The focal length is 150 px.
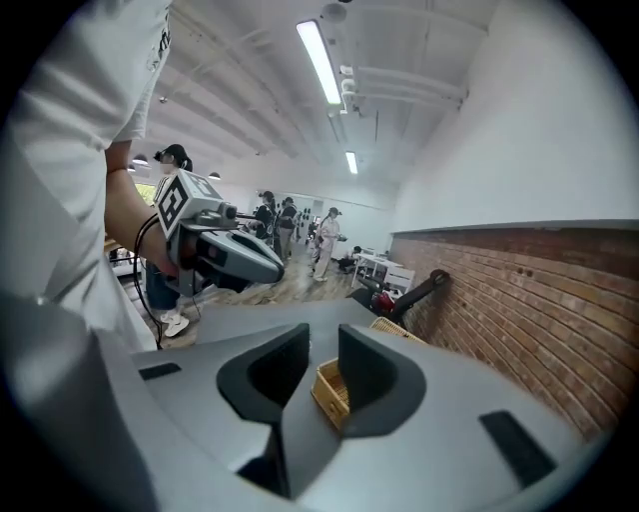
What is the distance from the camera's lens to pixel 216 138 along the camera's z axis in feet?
12.621

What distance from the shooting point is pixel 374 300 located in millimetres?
1626

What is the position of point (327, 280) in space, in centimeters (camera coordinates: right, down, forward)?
(11.7, 66.0, 344.8)

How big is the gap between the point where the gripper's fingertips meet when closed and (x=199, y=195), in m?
0.196

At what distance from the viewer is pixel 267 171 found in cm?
495.2

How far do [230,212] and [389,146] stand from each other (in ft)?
12.501

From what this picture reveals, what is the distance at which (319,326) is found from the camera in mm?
603

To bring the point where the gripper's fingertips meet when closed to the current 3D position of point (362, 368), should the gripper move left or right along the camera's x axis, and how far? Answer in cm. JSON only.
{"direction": "right", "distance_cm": 3.0}

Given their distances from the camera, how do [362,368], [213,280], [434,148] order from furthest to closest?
[434,148]
[213,280]
[362,368]

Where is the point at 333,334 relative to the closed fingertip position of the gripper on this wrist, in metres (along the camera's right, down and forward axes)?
(0.052, 0.282, 0.461)

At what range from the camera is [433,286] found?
113.6 centimetres

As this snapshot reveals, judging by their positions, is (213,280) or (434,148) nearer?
(213,280)

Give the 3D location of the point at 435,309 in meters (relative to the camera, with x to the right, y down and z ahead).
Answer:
(1.129, 0.576, 1.251)

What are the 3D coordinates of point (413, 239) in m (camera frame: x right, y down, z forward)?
(1.700, -0.233, 2.573)

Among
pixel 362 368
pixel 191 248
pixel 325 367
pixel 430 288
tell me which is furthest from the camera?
pixel 430 288

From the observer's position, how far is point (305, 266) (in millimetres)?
4148

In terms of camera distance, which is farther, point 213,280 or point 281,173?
point 281,173

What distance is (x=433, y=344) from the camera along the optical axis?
106.7cm

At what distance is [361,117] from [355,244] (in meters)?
3.726

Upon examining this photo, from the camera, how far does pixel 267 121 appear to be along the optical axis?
10.396ft

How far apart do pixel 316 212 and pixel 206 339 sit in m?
5.343

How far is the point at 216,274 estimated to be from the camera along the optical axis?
7.94 inches

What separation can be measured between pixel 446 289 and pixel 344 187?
4.635 meters

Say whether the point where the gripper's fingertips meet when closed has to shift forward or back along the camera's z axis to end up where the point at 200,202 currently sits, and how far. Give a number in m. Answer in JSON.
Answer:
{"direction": "forward", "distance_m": 0.047}

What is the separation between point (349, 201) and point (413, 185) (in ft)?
8.143

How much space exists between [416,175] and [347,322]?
3.264m

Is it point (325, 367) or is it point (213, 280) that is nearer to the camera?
point (213, 280)
